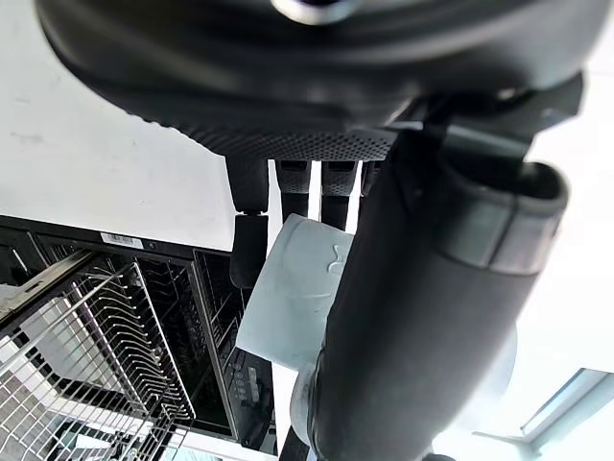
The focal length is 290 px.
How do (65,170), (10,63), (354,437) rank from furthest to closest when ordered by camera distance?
(65,170)
(10,63)
(354,437)

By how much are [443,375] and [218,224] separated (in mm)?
316

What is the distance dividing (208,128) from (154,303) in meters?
0.49

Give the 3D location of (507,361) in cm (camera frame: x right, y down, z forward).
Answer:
(5.4, 3.4, 8.3)

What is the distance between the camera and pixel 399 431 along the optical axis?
0.198 feet

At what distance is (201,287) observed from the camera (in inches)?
16.23

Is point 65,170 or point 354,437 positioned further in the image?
point 65,170

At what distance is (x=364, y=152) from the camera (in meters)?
0.08

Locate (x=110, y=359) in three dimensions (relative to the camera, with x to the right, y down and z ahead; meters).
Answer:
(-0.414, 0.227, 0.570)

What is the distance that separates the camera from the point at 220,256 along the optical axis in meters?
0.37

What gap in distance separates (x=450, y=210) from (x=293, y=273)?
3.26 inches

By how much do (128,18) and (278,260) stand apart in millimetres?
89

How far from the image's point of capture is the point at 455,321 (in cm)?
4.8

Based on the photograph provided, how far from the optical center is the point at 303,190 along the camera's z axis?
0.16m

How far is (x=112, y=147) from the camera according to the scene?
30.8 centimetres

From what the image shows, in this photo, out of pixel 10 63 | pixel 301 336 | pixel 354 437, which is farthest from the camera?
pixel 10 63

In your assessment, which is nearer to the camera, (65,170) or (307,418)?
(307,418)

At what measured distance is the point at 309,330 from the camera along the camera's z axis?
0.357 feet

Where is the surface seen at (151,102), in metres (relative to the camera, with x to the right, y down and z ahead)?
(-0.031, -0.026, 0.053)

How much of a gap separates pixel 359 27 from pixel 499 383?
9.9 centimetres

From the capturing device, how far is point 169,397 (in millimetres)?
626

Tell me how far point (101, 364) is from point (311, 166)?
0.68 meters

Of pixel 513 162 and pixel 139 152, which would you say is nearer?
pixel 513 162
